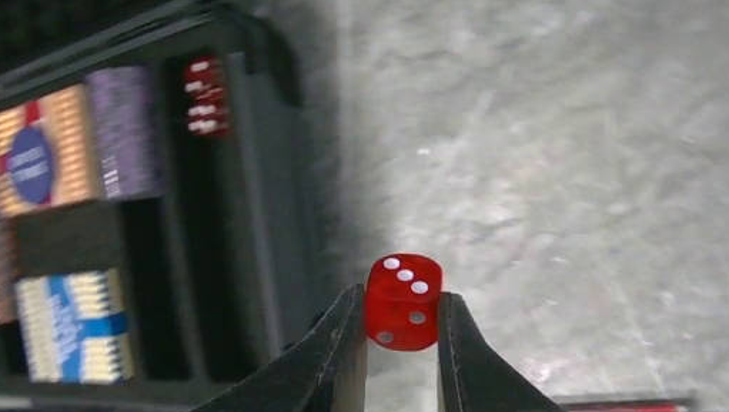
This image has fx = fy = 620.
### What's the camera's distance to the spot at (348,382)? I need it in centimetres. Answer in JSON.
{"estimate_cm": 8.8}

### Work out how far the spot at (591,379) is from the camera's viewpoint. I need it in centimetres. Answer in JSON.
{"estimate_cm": 28.5}

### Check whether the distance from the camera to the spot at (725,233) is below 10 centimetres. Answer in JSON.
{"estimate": false}

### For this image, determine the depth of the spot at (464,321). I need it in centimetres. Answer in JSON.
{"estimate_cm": 11.7}

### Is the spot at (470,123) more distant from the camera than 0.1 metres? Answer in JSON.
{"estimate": true}

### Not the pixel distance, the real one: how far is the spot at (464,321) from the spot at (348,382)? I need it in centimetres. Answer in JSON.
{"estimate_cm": 3.6}

